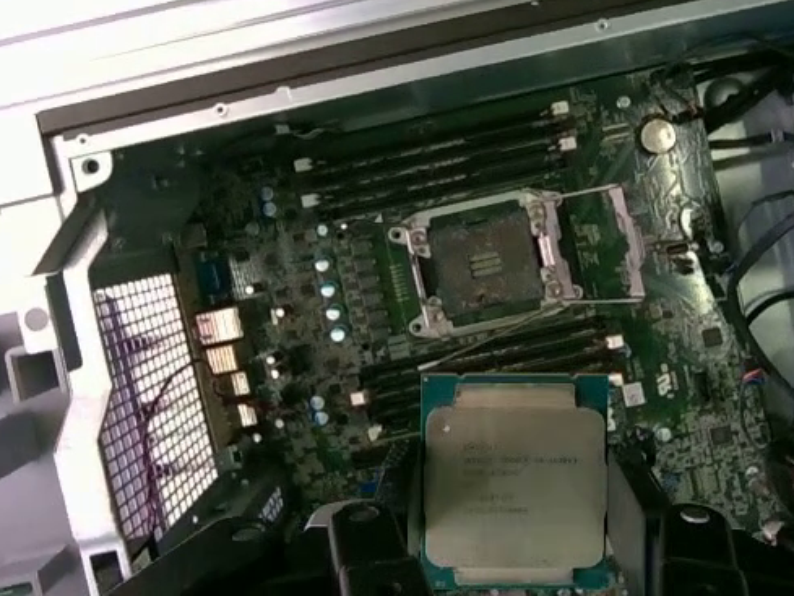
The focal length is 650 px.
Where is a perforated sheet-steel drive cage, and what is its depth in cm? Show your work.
Pixel: (156, 442)
Edges: (120, 284), (173, 523)
Size in the image = √((173 - 120)² + (523 - 284)²) = 245 px
True size ≈ 11.1 cm
Distance from the camera = focal length × true size / size in the image = 650 × 11.1 / 245 = 29.4 cm
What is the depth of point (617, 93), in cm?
37.8
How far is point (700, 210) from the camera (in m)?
0.380
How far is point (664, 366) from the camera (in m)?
0.380
